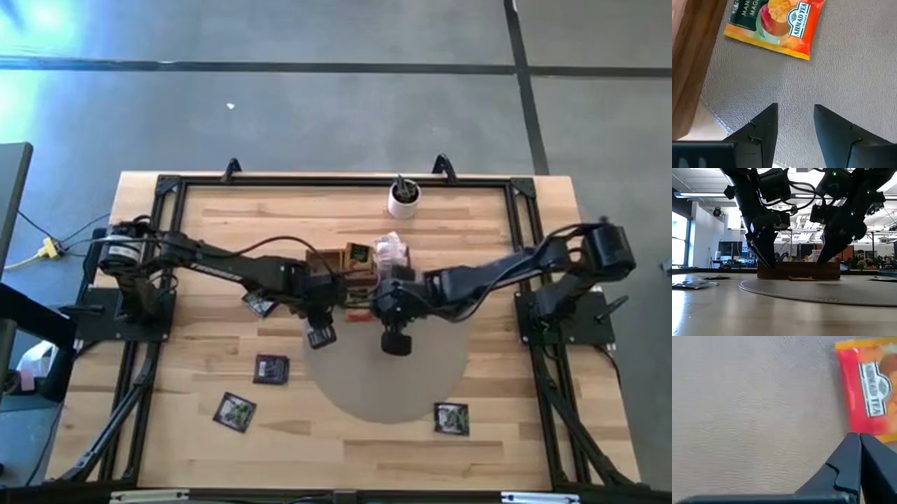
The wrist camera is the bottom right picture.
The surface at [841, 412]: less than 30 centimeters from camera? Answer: Yes.
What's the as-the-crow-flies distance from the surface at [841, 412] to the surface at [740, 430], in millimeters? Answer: 61 millimeters.
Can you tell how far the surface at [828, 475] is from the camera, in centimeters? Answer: 6.7 centimeters.
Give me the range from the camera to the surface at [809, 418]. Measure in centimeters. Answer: 15.0 centimeters.
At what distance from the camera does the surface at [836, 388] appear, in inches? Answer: 5.9 inches.
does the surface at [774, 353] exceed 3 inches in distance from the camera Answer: Yes.
